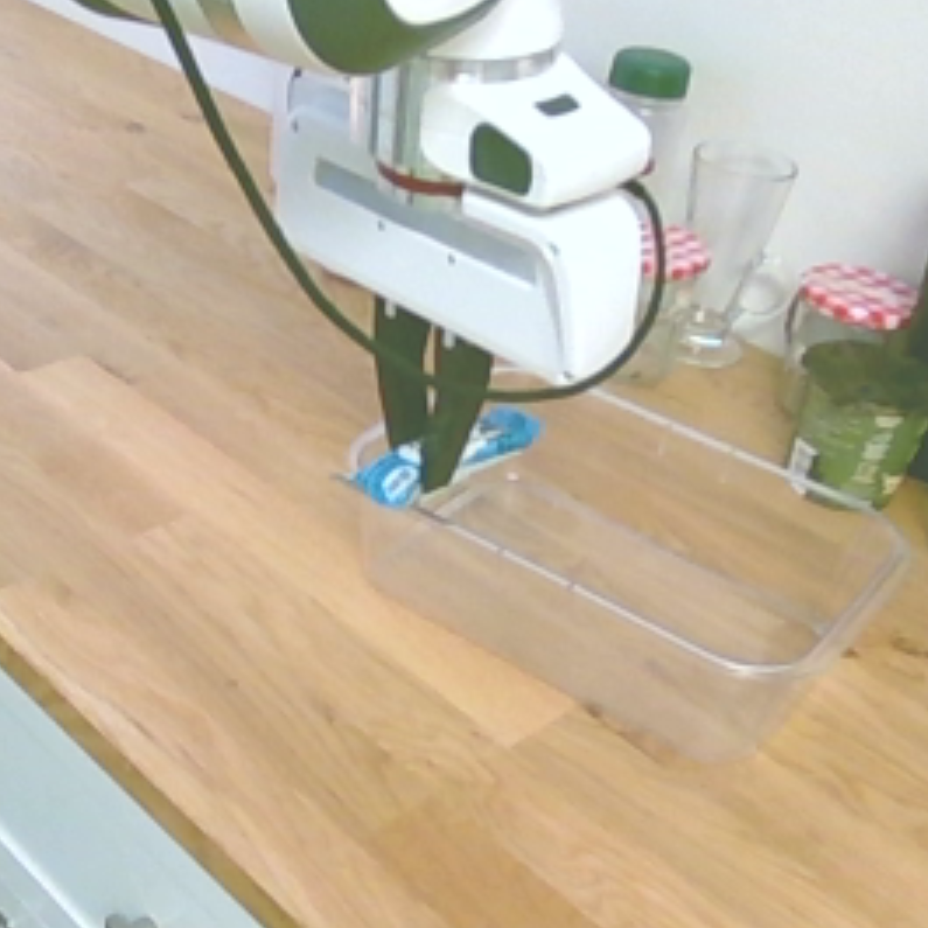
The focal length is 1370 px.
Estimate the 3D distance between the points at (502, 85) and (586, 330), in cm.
10.2
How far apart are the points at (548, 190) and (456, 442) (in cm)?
17.1
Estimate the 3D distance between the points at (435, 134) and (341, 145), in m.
0.086
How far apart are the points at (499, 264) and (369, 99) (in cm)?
8.6
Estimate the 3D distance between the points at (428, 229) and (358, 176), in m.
0.047
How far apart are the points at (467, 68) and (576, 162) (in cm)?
5.8
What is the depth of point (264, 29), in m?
0.468
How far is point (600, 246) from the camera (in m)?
0.549
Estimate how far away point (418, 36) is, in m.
0.469
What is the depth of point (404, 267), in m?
0.624
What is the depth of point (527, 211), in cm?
54.5
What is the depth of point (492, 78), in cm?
53.9
